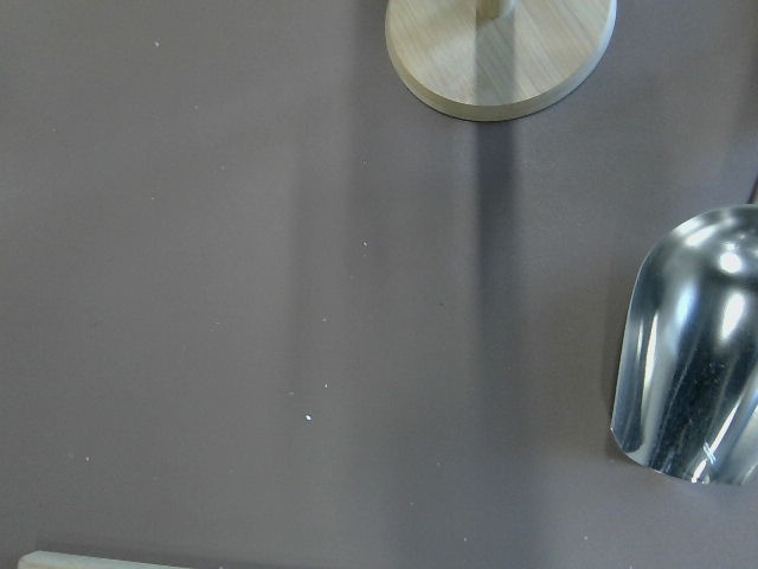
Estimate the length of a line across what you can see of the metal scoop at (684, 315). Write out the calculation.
Real size ≈ 13.4 cm
Edge pixels: (684, 223), (684, 478)
Size in pixels = 478 − 223 = 255 px
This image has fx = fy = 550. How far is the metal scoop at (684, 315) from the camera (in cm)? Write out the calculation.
Depth = focal length × real size / size in pixels = 550 × 13.4 / 255 = 28.9 cm
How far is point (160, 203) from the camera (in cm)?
40.7
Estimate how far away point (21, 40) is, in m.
0.465
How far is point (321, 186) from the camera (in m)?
0.380
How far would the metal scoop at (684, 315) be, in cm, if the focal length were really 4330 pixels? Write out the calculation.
Depth = focal length × real size / size in pixels = 4330 × 13.4 / 255 = 227.5 cm
